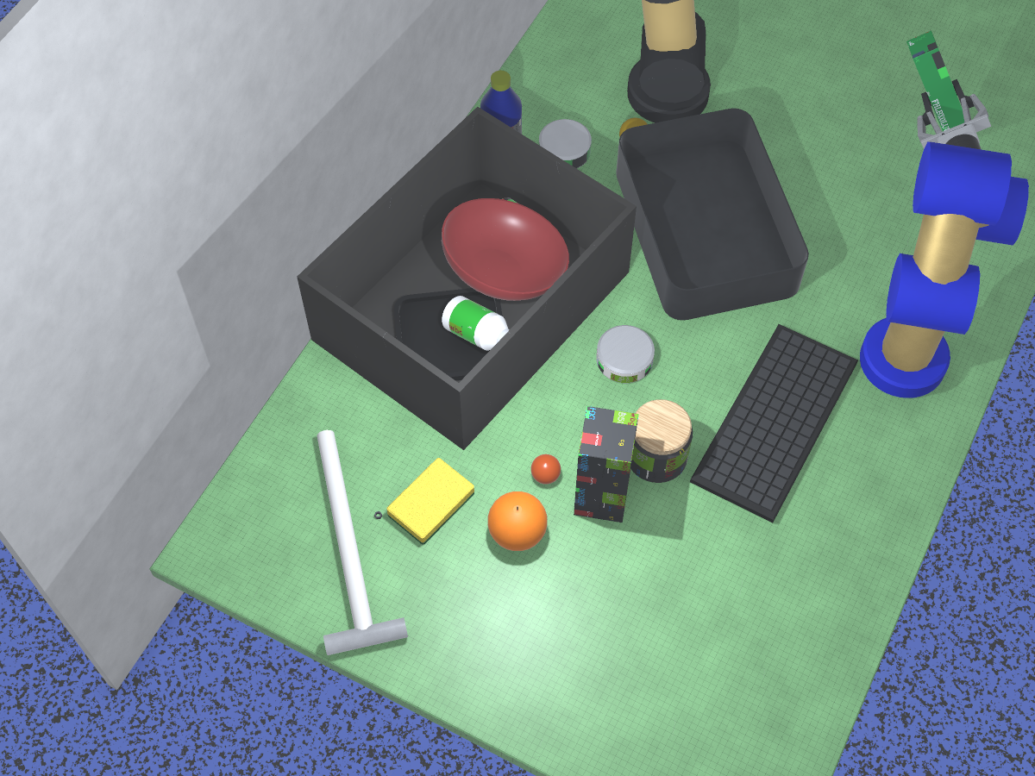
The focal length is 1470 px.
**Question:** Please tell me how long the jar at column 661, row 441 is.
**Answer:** 0.12m

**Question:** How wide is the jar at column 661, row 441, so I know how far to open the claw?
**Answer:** 0.08m

